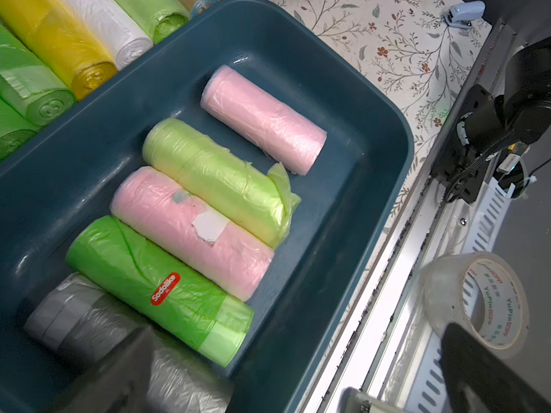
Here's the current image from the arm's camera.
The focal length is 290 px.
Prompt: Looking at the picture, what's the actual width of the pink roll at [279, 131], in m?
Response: 0.050m

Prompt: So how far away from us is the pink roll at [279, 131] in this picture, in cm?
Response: 29.5cm

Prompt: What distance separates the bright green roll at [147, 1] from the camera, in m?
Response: 0.295m

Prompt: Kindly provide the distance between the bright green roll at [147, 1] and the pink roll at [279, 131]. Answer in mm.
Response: 183mm

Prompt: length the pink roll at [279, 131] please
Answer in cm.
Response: 13.0cm

